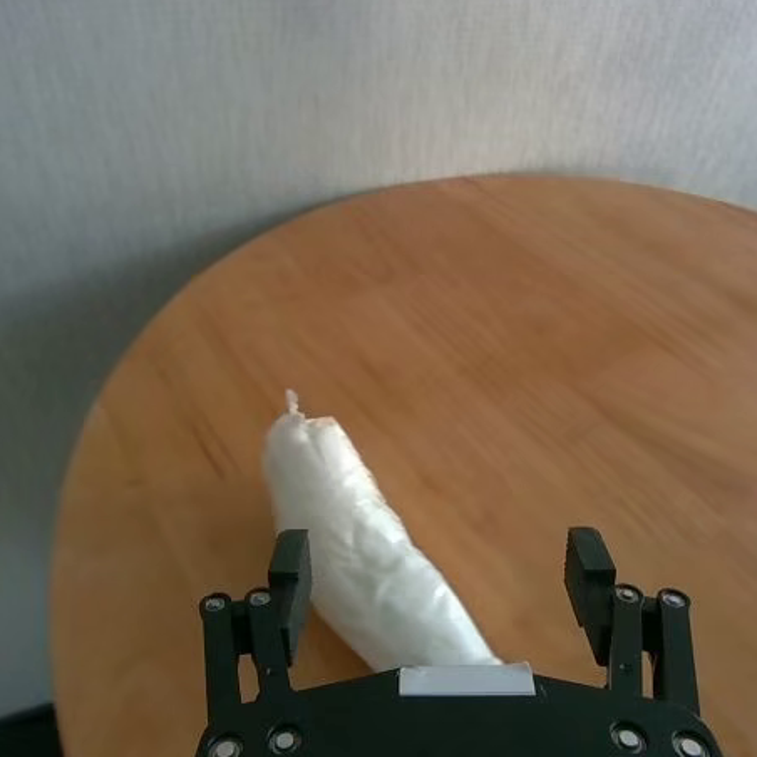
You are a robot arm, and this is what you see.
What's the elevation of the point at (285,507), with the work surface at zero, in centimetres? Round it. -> 4
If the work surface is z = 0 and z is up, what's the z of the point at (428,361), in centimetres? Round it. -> 0
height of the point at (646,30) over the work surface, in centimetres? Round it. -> 11
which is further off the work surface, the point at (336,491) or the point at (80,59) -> point at (80,59)
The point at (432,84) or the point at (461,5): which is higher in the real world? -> point at (461,5)
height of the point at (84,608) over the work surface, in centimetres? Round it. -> 0
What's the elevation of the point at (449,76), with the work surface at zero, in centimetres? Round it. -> 9
